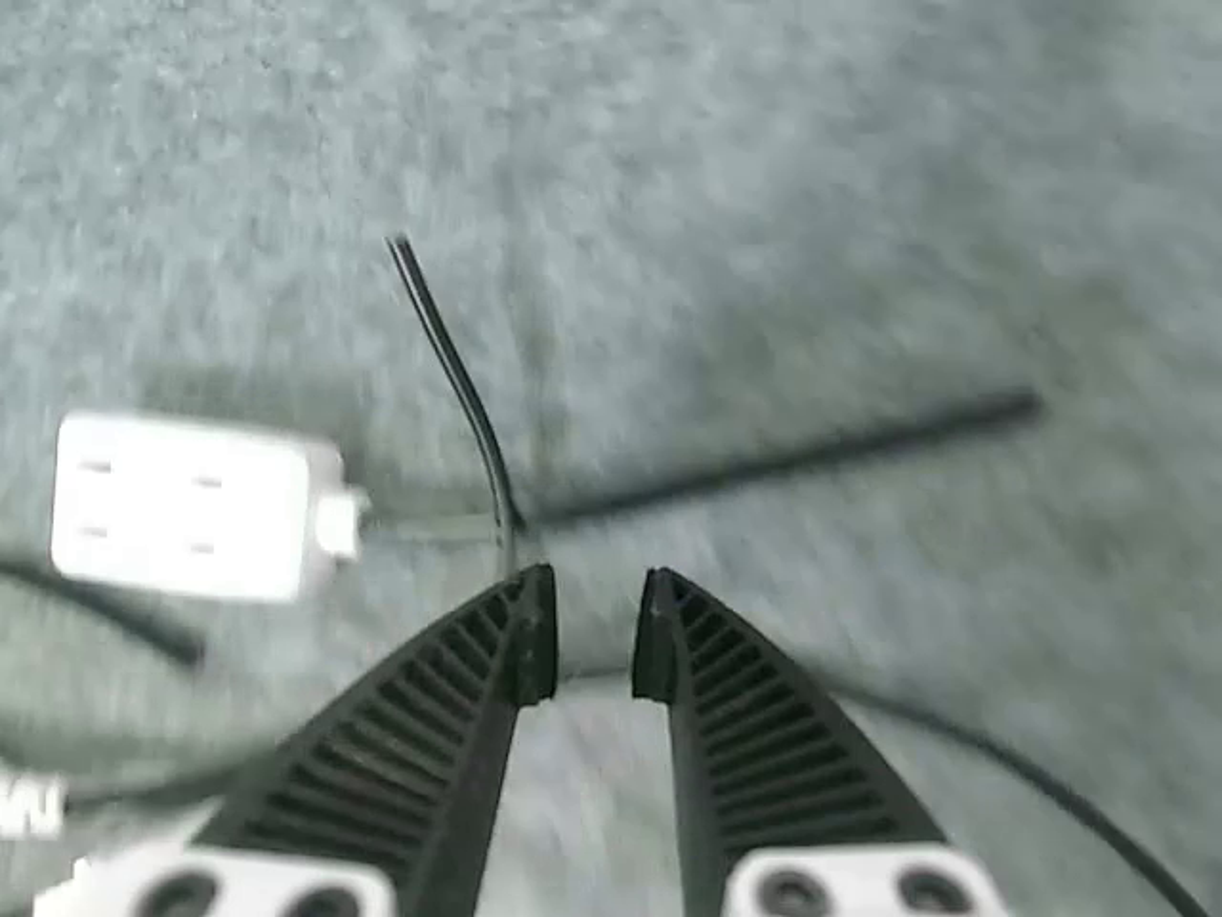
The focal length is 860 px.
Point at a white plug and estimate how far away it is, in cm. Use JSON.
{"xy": [172, 505], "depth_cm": 17.2}
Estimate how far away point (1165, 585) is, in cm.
16.4
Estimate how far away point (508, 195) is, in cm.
18.9
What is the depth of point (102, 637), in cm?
20.0
